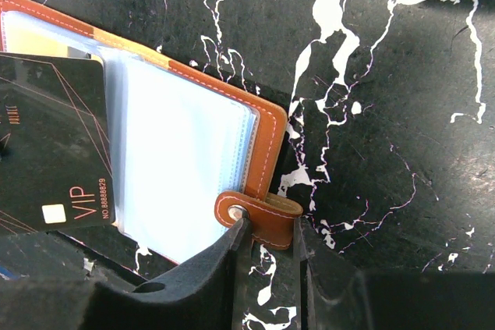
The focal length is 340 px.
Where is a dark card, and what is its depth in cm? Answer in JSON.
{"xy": [31, 97], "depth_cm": 13.6}
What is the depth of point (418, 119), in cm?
12.4
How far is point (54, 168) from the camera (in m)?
0.151
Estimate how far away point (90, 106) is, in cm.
14.7
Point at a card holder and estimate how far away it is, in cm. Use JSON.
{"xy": [194, 165], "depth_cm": 14.9}
